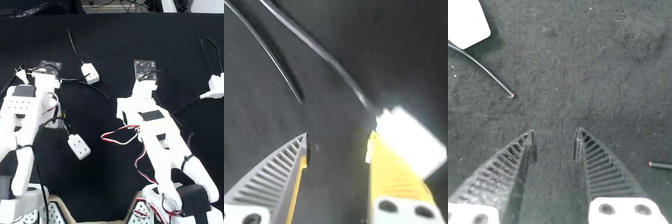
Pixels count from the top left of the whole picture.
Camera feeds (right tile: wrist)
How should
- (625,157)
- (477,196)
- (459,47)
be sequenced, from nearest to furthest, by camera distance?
(477,196) < (625,157) < (459,47)

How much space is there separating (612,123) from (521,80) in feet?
0.26

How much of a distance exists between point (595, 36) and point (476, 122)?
0.12 m

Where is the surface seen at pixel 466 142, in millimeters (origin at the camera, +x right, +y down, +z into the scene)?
(-75, 25, 175)

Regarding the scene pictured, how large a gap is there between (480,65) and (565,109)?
7.8 cm

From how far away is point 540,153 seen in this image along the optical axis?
6.52 inches

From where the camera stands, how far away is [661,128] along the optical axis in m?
0.15

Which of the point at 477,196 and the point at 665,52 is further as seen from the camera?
the point at 665,52

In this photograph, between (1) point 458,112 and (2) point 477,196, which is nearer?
(2) point 477,196

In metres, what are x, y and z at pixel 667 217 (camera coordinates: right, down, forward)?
(0.072, 0.070, 0.149)

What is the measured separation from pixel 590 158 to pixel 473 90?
0.377ft

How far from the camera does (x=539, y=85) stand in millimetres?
171

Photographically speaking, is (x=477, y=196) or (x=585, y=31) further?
(x=585, y=31)

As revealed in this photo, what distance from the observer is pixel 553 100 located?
0.553 ft

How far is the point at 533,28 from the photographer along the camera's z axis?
17.7cm

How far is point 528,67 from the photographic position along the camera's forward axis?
17.4 centimetres

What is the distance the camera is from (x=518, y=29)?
179mm

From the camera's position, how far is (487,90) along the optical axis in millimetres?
177

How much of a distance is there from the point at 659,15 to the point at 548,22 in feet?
0.28

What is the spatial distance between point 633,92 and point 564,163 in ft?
0.24

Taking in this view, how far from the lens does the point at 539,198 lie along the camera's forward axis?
6.39 inches

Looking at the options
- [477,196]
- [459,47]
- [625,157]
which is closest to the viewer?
[477,196]

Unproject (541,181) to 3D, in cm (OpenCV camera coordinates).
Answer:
(-1.3, 5.2, 16.3)
